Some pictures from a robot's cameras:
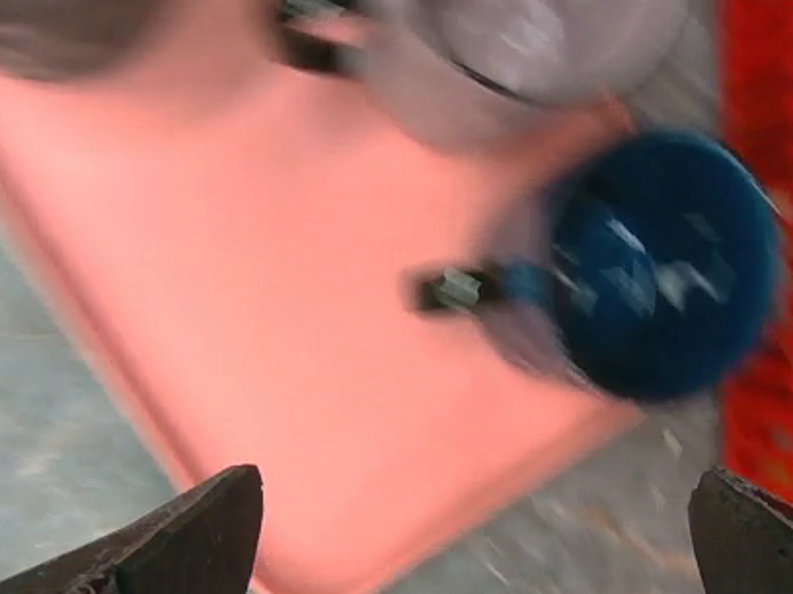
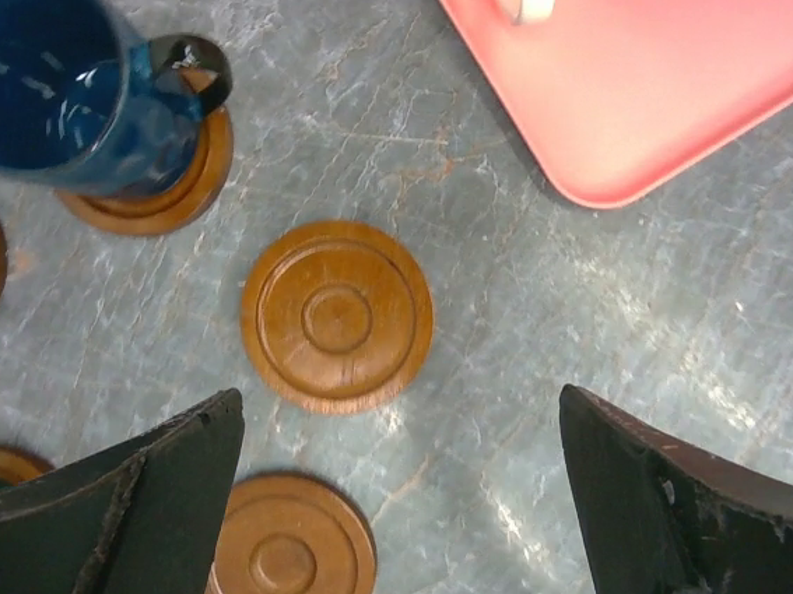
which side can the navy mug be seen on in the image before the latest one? Right.
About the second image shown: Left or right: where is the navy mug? Left.
